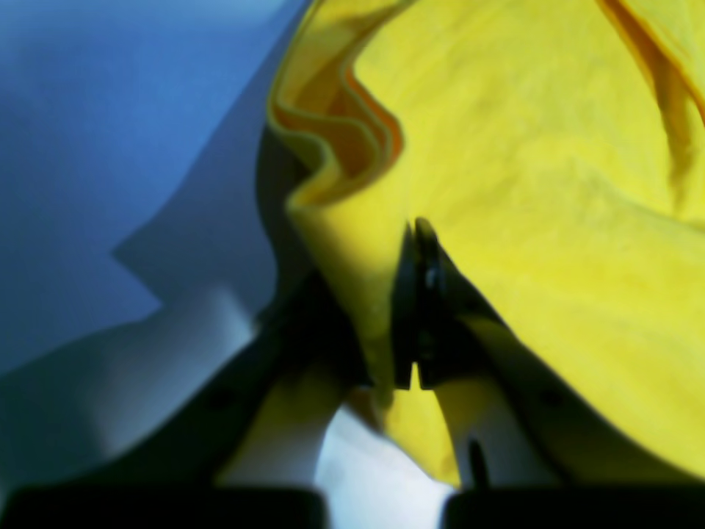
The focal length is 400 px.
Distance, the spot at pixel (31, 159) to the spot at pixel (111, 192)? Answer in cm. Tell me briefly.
2.1 centimeters
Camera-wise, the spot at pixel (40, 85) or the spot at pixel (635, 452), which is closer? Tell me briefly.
The spot at pixel (635, 452), it seems.
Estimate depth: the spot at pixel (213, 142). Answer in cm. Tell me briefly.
Roughly 13.3 centimeters from the viewpoint.
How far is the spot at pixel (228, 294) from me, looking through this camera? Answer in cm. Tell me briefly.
Roughly 13.2 centimeters from the viewpoint.
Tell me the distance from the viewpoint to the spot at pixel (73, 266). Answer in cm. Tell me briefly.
Estimated at 12.0 centimeters.
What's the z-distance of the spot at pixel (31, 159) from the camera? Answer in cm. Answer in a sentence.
That's 11.8 centimeters.
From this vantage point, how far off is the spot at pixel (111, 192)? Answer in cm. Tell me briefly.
Estimated at 12.3 centimeters.
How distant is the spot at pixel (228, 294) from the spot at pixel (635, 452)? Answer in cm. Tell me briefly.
Somewhere around 11.4 centimeters.
